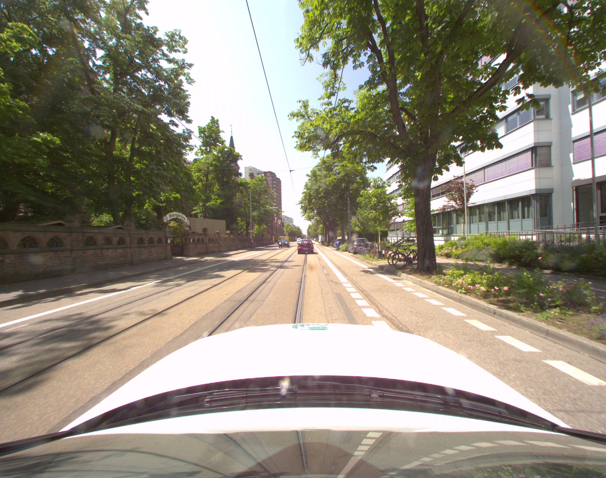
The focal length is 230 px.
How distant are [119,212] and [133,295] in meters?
14.2

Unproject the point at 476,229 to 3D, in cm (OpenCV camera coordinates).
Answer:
(1523, -76, 2037)

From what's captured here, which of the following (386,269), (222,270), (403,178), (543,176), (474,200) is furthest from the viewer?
(474,200)

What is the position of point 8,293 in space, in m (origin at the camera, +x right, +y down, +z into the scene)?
(-9.94, 1.83, 7.53)

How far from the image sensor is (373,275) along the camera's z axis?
927 centimetres

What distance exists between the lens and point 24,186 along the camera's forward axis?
512 inches

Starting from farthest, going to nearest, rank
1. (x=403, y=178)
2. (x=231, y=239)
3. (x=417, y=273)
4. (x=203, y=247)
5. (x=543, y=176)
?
(x=231, y=239)
(x=203, y=247)
(x=543, y=176)
(x=403, y=178)
(x=417, y=273)

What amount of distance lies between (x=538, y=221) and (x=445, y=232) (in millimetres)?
9991

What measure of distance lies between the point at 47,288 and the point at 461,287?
13.8 m

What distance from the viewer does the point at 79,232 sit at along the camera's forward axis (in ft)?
36.7

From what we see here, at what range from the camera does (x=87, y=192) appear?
15.9m

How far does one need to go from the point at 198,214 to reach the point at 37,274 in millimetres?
41014

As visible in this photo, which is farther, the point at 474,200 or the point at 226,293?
the point at 474,200

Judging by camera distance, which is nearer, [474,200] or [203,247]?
[474,200]

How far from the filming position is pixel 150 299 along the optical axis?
640 cm

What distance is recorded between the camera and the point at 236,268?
12.6 metres

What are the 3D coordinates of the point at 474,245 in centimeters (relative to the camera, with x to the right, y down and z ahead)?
(934, 42, 1263)

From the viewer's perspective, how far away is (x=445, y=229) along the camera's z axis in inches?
995

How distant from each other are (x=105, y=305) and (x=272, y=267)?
731 cm

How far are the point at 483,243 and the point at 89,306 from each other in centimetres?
1696

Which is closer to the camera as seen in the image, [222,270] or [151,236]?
[222,270]

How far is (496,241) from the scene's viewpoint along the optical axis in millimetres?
11707

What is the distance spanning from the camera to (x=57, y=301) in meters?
6.82
